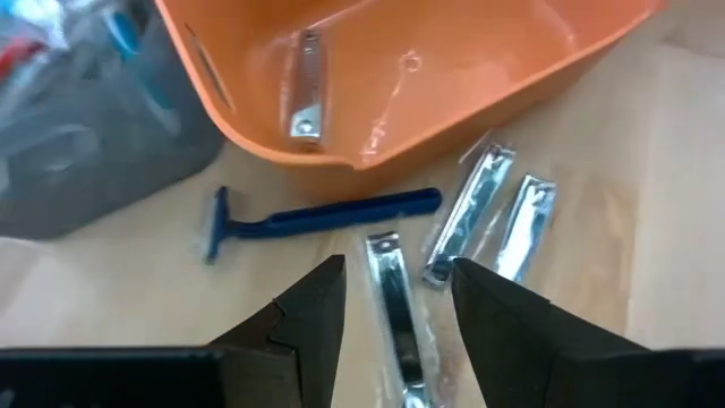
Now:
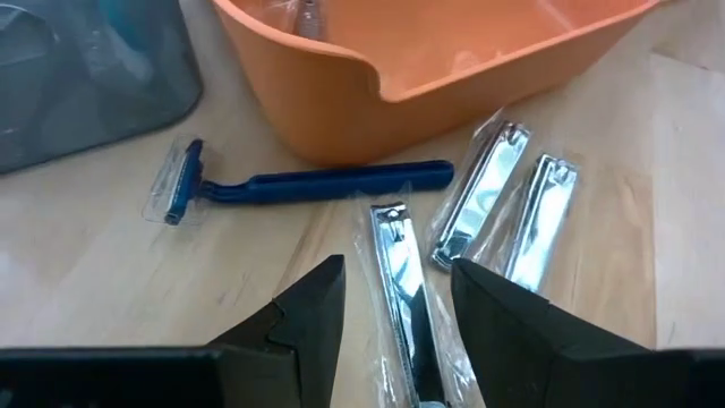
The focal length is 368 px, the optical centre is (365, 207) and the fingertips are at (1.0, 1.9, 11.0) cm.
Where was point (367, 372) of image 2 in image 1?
[365, 376]
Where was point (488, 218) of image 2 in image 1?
[472, 239]
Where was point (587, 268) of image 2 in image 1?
[564, 279]
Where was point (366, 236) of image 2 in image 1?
[364, 262]
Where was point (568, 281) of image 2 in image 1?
[544, 293]
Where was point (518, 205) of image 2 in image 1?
[501, 225]
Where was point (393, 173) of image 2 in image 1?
[388, 205]
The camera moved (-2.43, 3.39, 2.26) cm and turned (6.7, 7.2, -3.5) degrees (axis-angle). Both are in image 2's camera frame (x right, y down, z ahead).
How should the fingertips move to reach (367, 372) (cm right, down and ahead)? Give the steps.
Match in image 1: (365, 376)
Lens distortion: small
Corrected for the turn = (365, 376) rotated by (-6.7, -7.2, 3.5) degrees = (304, 432)
Parallax in x = 304 - 367 = -63 px
Pixels from centre = 304 - 365 = -61 px
Depth = (focal length * move right - pixels from centre * move ahead) / parallax = (368 * (-2.43) - (-61) * 2.26) / (-63) = (-894.24 - (-137.86)) / (-63) = -756.38 / (-63) = 12.0 cm
Right of the camera = (x - centre x) * depth / focal length = (367 - 365) * 12.0 / 368 = 0.1 cm
Down from the camera = (y - centre y) * depth / focal length = (372 - 207) * 12.0 / 368 = 5.4 cm
From the fingertips = (right, down, depth) - fingertips = (0.1, 5.4, 12.0) - (1.0, 1.9, 11.0) = (-0.9, 3.5, 1.0) cm
Between the fingers? no
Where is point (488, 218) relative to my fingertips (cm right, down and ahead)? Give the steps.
Match in image 1: (472, 239)
Lens distortion: small
Corrected for the turn = (472, 239) rotated by (-6.7, -7.2, 3.5) degrees = (421, 287)
Parallax in y = 287 - 218 = 69 px
Pixels from centre = 287 - 207 = 80 px
Depth = (focal length * move down - pixels from centre * move ahead) / parallax = (368 * 3.39 - 80 * 2.26) / 69 = (1247.52 - 180.8) / 69 = 1066.72 / 69 = 15.5 cm
Right of the camera = (x - centre x) * depth / focal length = (488 - 365) * 15.5 / 368 = 5.2 cm
Down from the camera = (y - centre y) * depth / focal length = (218 - 207) * 15.5 / 368 = 0.5 cm
From the fingertips = (right, down, depth) - fingertips = (5.2, 0.5, 15.5) - (1.0, 1.9, 11.0) = (4.2, -1.4, 4.5) cm
Between the fingers? no
